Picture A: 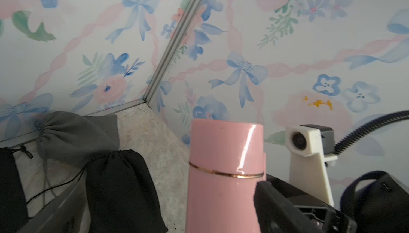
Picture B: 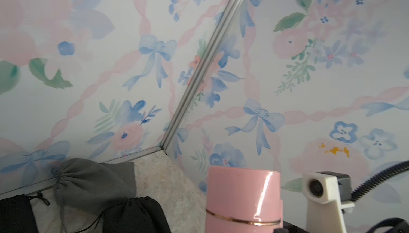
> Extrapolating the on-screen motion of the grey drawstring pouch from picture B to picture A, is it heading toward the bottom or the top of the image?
the top
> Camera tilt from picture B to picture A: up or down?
down
